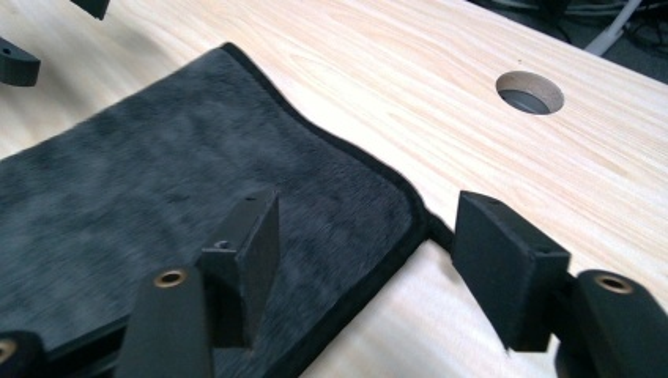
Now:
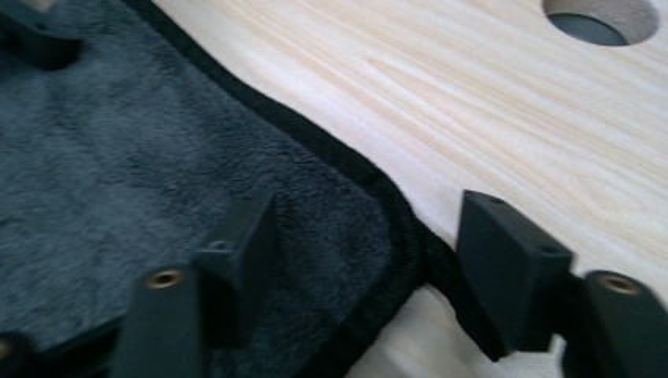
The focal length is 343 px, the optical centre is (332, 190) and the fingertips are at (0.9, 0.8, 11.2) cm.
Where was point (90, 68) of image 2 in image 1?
[216, 108]
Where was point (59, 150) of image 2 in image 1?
[209, 159]
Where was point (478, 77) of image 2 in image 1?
[456, 128]
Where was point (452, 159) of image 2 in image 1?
[442, 175]
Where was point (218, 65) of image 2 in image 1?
[299, 113]
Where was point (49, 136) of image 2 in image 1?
[200, 150]
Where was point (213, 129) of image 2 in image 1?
[303, 150]
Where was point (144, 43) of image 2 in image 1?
[254, 94]
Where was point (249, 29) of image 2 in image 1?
[311, 89]
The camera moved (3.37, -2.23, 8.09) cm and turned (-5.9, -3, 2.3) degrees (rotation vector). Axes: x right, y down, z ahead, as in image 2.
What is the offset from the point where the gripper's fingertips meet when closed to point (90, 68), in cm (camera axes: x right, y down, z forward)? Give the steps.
Match in image 1: (216, 108)
Lens distortion: small
Corrected for the turn = (216, 108) rotated by (5.9, 3, -2.3) degrees = (229, 76)
Disparity in x = 229 - 90 = 139 px
Pixels from centre = 229 - 332 = -103 px
Depth = (focal length * move right - pixels from centre * move ahead) / disparity = (343 * 3.37 - (-103) * 8.09) / 139 = (1155.91 - (-833.27)) / 139 = 1989.18 / 139 = 14.3 cm
Right of the camera = (x - centre x) * depth / focal length = (90 - 332) * 14.3 / 343 = -10.1 cm
Down from the camera = (y - centre y) * depth / focal length = (68 - 190) * 14.3 / 343 = -5.1 cm
From the fingertips = (right, down, depth) - fingertips = (-10.1, -5.1, 14.3) - (0.9, 0.8, 11.2) = (-11.0, -5.9, 3.1) cm
Would the fingertips close on that exact spot? no
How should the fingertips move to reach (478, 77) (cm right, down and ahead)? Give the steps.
Match in image 1: (456, 128)
Lens distortion: small
Corrected for the turn = (456, 128) rotated by (5.9, 3, -2.3) degrees = (477, 83)
Disparity in y = 83 - 77 = 6 px, too small to triangulate
Estimated depth: about 14.2 cm
Right of the camera = (x - centre x) * depth / focal length = (478 - 332) * 14.2 / 343 = 6.0 cm
Down from the camera = (y - centre y) * depth / focal length = (77 - 190) * 14.2 / 343 = -4.7 cm
From the fingertips = (right, down, depth) - fingertips = (6.0, -4.7, 14.2) - (0.9, 0.8, 11.2) = (5.1, -5.5, 3.0) cm
Would the fingertips close on that exact spot? no
